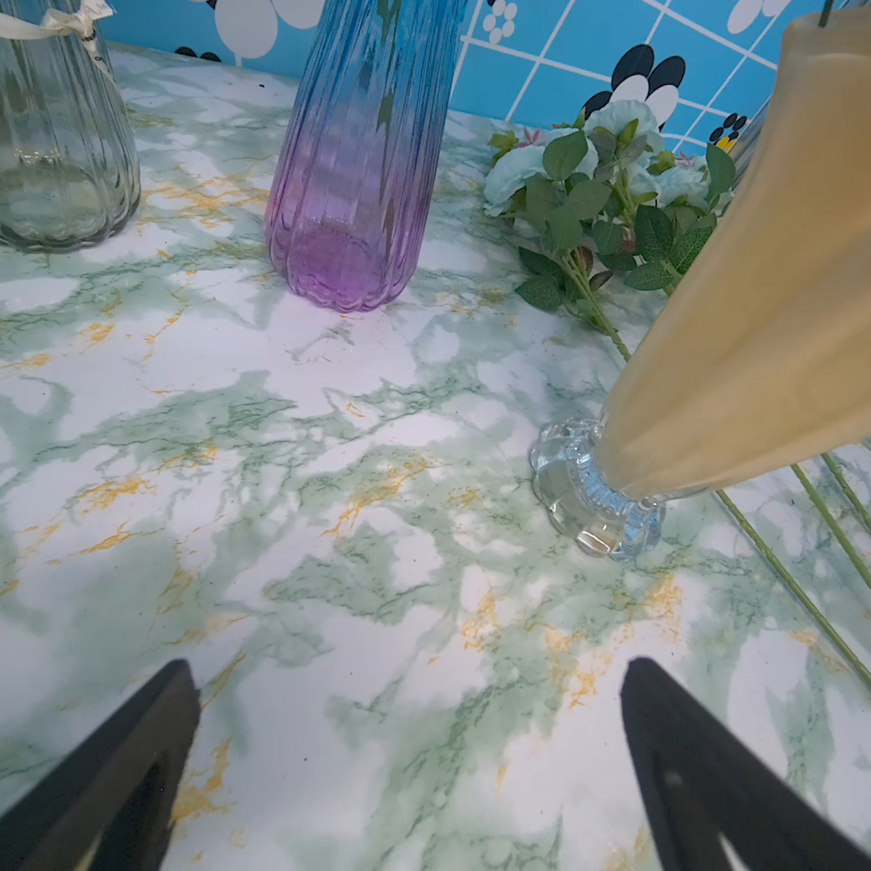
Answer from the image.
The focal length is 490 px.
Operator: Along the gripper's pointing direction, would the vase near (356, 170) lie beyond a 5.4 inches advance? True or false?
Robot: True.
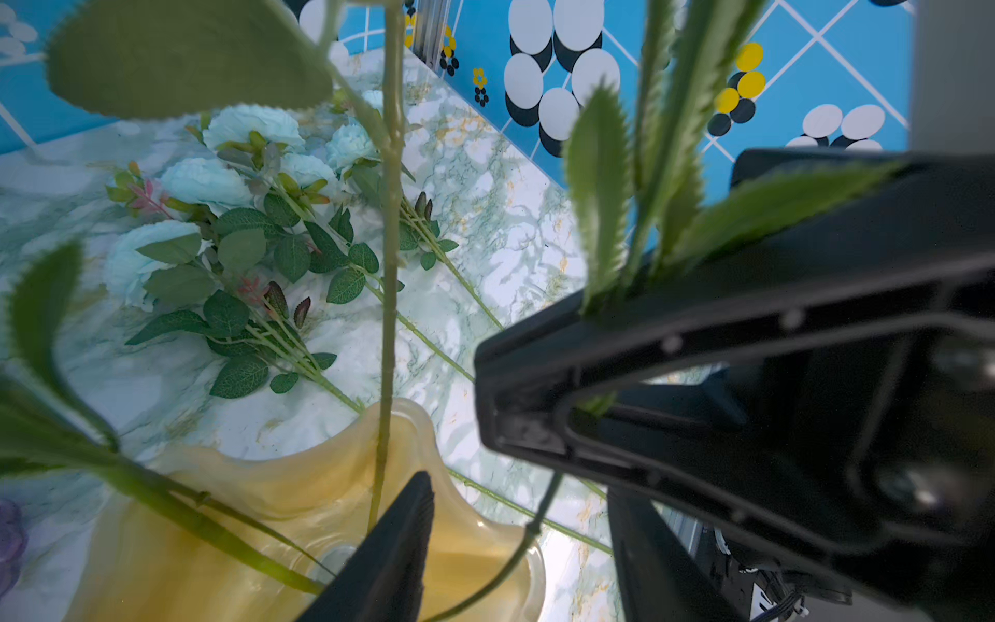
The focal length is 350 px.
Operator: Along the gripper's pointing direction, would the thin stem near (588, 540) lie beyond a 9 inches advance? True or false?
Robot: False.
